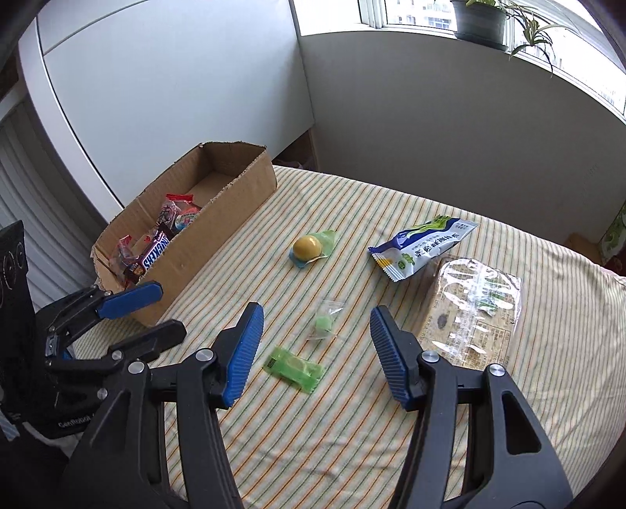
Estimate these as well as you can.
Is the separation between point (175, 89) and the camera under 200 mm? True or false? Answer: False.
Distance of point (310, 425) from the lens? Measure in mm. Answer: 147 mm.
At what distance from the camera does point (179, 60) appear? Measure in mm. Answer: 292 mm.
